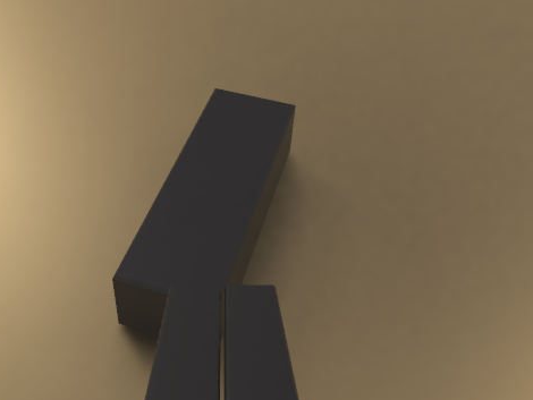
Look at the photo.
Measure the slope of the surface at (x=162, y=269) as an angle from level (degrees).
0
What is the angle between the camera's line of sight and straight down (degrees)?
43
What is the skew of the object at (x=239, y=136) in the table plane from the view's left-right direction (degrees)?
75
